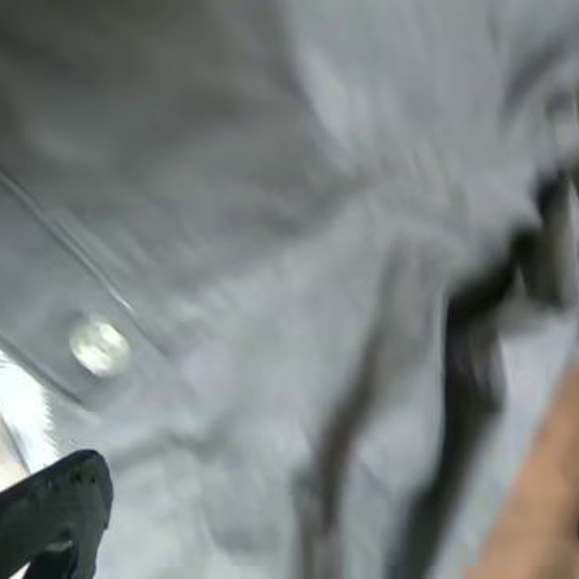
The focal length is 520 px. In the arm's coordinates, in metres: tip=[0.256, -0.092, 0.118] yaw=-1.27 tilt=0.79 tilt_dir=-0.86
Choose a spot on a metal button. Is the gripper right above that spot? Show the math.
Metal button: pixel (98, 344)
Spot straight below the gripper: (111, 335)
Error right in the image ~ -0.005 m
Error up in the image ~ -0.003 m
Image right, in the arm's axes = (cos(yaw), sin(yaw)) = (cos(-1.27), sin(-1.27)) = (0.296, -0.955)
Image up, in the arm's axes = (-sin(yaw), cos(yaw)) = (0.955, 0.296)
Move = error right * image right + error up * image up = -0.005 * (0.296, -0.955) + (-0.003) * (0.955, 0.296) = (-0.004, 0.004) m
Target = tip + move = (0.256, -0.092) + (-0.004, 0.004) = (0.252, -0.088) m
Distance to move = sqrt((-0.004)**2 + 0.004**2) = 0.006 m
Lined up (within 0.02 m)? 0.006 < 0.02, so yes
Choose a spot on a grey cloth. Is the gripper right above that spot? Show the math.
Grey cloth: pixel (322, 242)
Spot straight below the gripper: (111, 335)
Error right in the image ~ 0.098 m
Error up in the image ~ 0.030 m
Image right, in the arm's axes = (cos(yaw), sin(yaw)) = (cos(-1.27), sin(-1.27)) = (0.296, -0.955)
Image up, in the arm's axes = (-sin(yaw), cos(yaw)) = (0.955, 0.296)
Move = error right * image right + error up * image up = 0.098 * (0.296, -0.955) + 0.030 * (0.955, 0.296) = (0.058, -0.085) m
Target = tip + move = (0.256, -0.092) + (0.058, -0.085) = (0.314, -0.177) m
Distance to move = sqrt(0.058**2 + (-0.085)**2) = 0.103 m
Lined up (within 0.02 m)? 0.103 >= 0.02, so no
